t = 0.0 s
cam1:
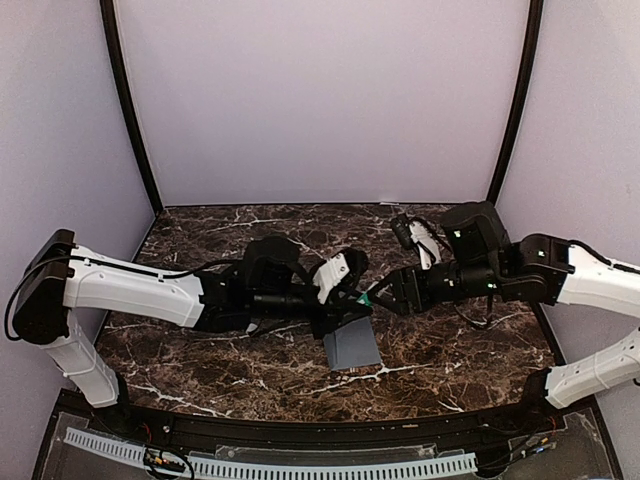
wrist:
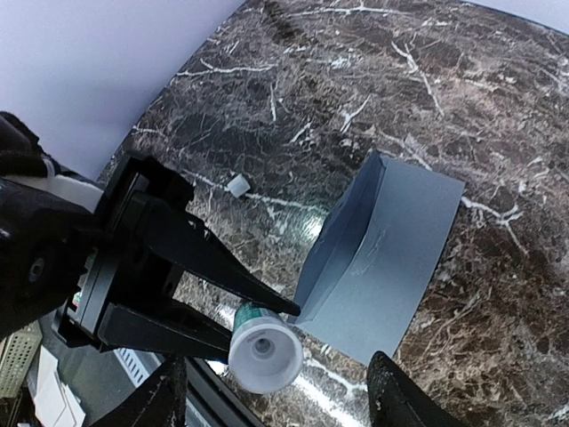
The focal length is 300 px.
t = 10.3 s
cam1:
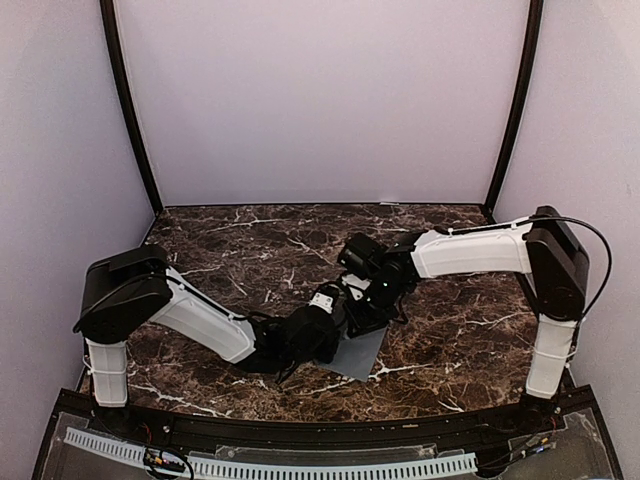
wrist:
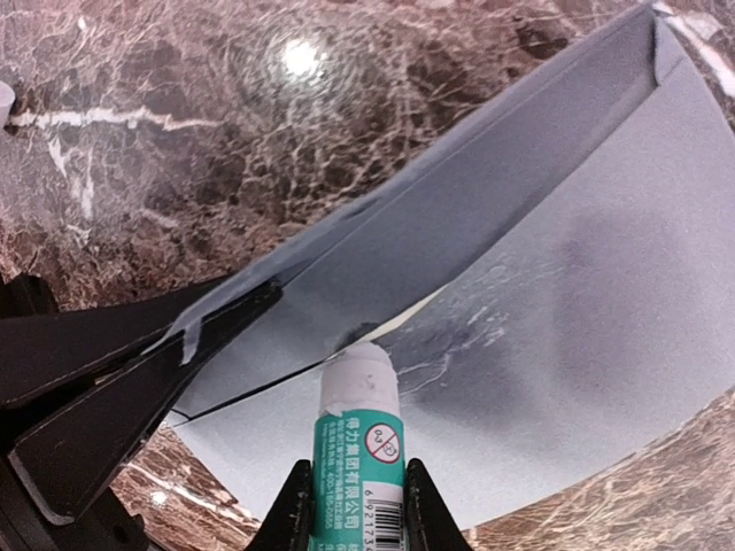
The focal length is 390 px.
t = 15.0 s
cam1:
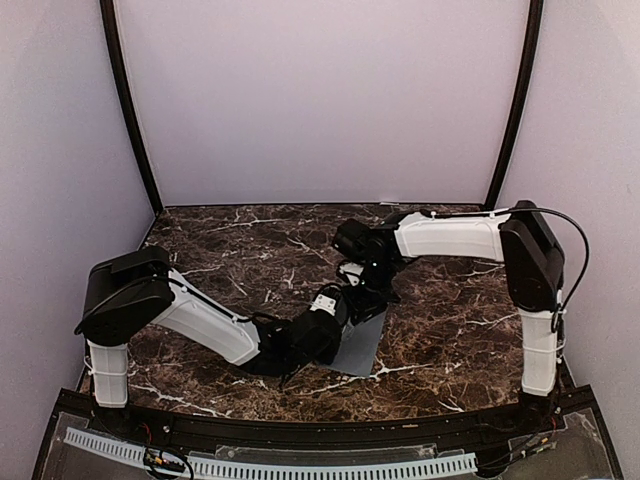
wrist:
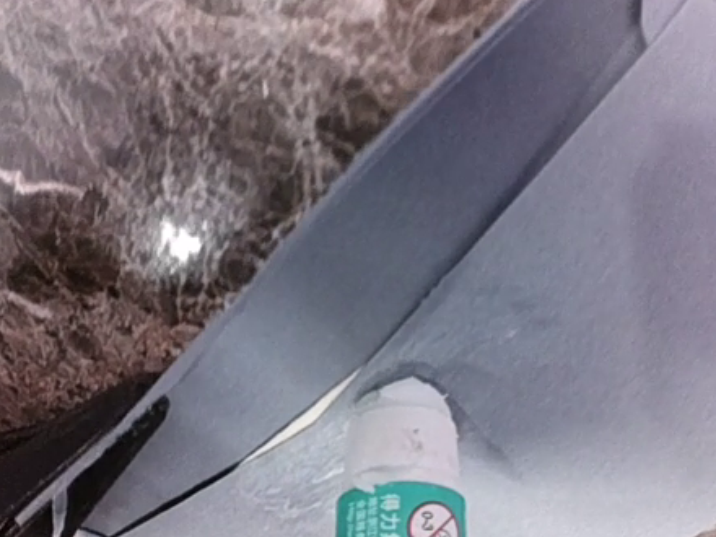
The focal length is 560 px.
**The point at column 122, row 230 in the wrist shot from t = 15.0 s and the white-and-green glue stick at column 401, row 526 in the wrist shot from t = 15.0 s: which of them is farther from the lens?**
point at column 122, row 230 in the wrist shot from t = 15.0 s

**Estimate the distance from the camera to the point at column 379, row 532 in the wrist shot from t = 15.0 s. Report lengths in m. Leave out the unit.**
0.080

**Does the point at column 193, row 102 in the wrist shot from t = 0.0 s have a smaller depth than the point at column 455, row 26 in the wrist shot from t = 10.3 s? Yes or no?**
no

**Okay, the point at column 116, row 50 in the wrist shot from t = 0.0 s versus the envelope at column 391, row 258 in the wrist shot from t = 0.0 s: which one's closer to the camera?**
envelope at column 391, row 258 in the wrist shot from t = 0.0 s

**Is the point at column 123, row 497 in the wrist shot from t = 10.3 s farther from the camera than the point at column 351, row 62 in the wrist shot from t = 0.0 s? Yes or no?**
no

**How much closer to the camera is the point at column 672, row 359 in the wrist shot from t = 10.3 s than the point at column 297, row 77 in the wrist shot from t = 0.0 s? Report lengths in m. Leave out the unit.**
0.371

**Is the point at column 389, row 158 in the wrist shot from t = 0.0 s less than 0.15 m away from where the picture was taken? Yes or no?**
no

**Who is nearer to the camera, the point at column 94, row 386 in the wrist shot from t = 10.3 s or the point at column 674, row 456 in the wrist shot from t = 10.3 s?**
point at column 94, row 386 in the wrist shot from t = 10.3 s

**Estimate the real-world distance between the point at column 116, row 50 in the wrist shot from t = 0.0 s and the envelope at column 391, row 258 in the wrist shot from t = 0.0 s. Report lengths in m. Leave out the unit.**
0.683

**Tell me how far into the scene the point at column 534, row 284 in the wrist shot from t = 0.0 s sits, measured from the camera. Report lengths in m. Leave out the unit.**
0.223

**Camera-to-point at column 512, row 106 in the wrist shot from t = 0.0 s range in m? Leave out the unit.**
0.291

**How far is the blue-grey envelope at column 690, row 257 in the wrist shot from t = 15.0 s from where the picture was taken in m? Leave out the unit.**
0.084

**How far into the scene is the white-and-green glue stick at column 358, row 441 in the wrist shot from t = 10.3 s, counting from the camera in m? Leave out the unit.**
0.083

